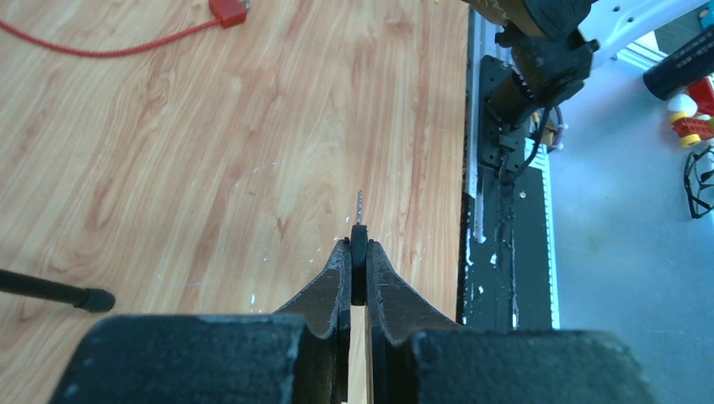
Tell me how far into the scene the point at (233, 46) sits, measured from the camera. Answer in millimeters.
The camera is separated from the point at (233, 46) by 431 mm.
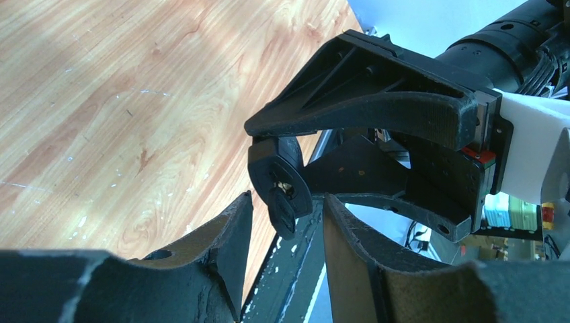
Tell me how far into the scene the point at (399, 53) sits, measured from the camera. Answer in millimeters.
The camera is separated from the point at (399, 53) by 138 mm.
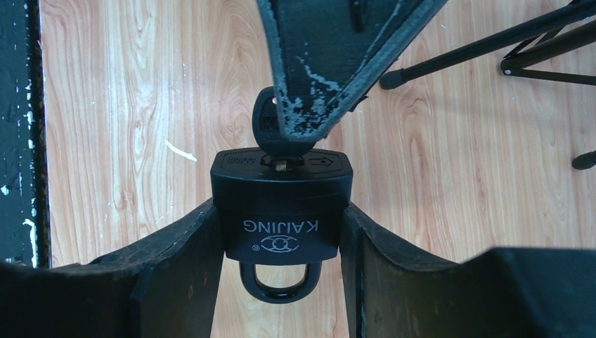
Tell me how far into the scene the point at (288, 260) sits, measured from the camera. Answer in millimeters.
The camera is separated from the point at (288, 260) by 133 mm.
